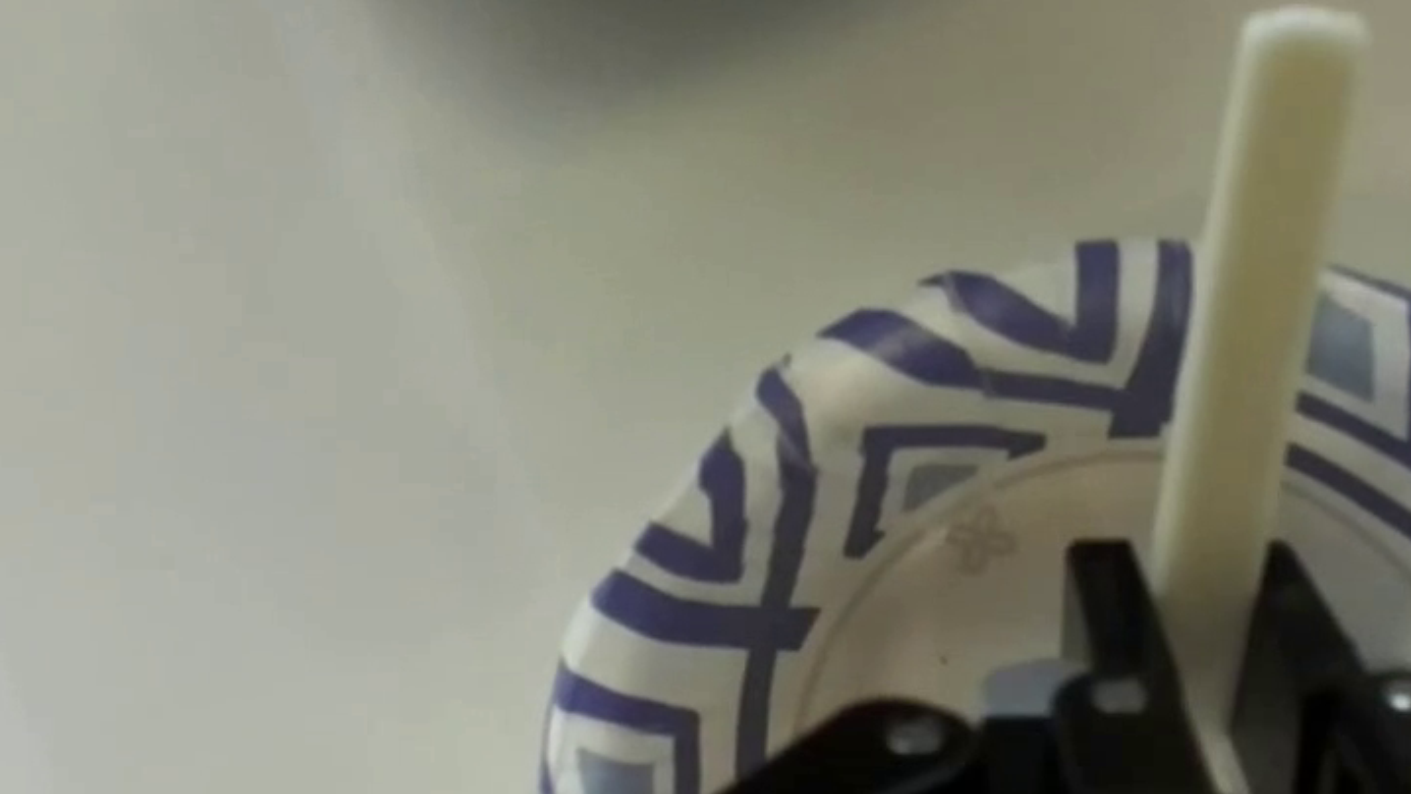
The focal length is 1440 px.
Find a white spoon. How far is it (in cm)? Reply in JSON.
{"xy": [1256, 285], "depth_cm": 14.2}
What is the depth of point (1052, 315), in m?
0.165
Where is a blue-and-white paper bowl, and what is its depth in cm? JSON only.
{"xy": [677, 618], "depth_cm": 17.5}
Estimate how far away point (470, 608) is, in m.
0.216
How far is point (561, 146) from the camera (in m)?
0.210
